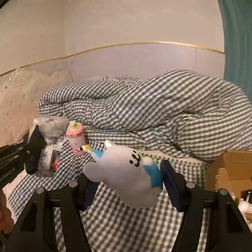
(1) Report the depth value at the toy at 130,172. Measure in cm. Just the number.
Solution: 8.7
(2) Report the depth value at the box at 228,166. Measure in cm. Just the number.
Solution: 26.9
(3) Report the depth value at the spot at pixel 72,189. Measure in cm. Just the number.
Solution: 6.7
(4) Report the depth value at the spot at pixel 69,64. Measure in cm. Just the number.
Solution: 150.7
(5) Report the depth value at the spot at pixel 96,225. Measure in cm. Just the number.
Solution: 24.1
(6) Report the depth value at the spot at pixel 98,159. Measure in cm. Just the number.
Solution: 9.3
(7) Which is farther from the spot the photo was taken from, the spot at pixel 207,127 or the spot at pixel 81,33?
Solution: spot at pixel 81,33
(8) camera to the spot at pixel 124,206 distance pls
Measure in cm. Just the number.
Solution: 30.1
